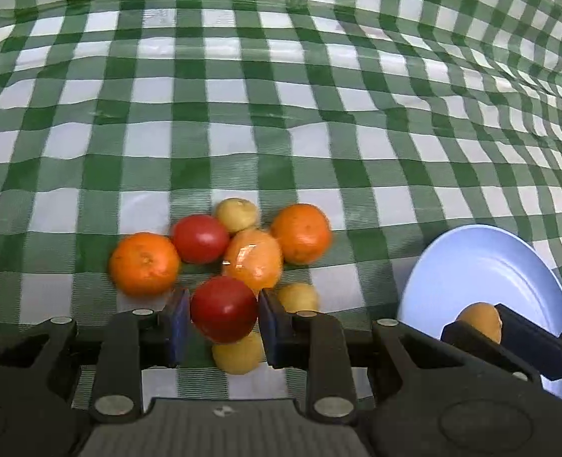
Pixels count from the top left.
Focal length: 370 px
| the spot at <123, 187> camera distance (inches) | 9 |
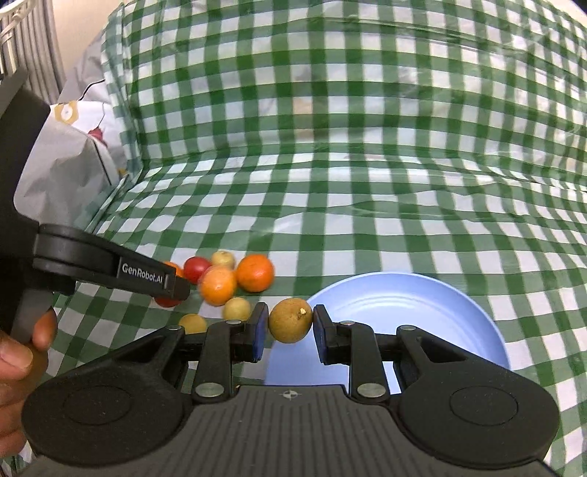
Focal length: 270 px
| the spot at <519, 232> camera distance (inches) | 11 |
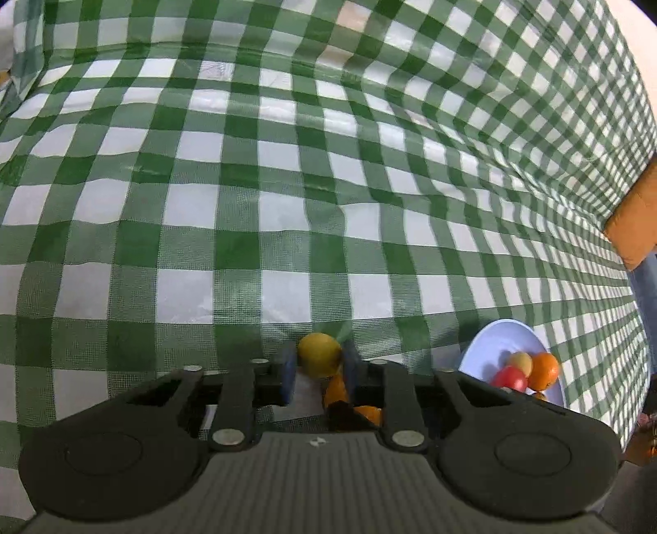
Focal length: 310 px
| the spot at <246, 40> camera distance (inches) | 9 |
